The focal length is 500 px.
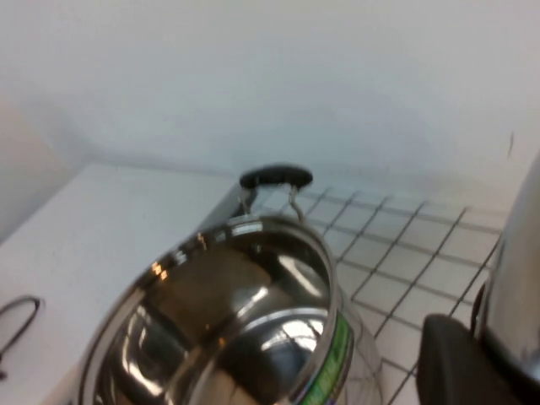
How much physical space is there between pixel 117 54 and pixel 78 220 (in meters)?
0.44

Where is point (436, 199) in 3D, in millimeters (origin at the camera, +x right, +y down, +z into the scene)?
(187, -18, 556)

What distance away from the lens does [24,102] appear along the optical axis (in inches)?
53.51

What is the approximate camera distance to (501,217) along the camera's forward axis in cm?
50.0

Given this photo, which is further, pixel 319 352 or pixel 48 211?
pixel 48 211

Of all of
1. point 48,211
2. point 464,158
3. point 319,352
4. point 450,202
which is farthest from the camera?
point 48,211

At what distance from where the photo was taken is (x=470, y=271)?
473 millimetres

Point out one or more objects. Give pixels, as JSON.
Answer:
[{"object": "lid", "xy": [521, 270]}]

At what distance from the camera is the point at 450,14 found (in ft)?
1.23

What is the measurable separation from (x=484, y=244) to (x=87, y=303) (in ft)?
1.93

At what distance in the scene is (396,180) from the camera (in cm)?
57.7

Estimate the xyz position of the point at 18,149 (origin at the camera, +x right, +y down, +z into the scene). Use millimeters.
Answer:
(-721, -193, 1491)

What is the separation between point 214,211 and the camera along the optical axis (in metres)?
0.81

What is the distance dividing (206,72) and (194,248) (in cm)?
26.5

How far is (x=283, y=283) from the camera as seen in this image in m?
0.49

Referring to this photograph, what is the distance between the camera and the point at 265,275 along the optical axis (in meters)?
0.50

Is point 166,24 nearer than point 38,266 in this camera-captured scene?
Yes

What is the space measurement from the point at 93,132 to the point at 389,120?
2.785ft
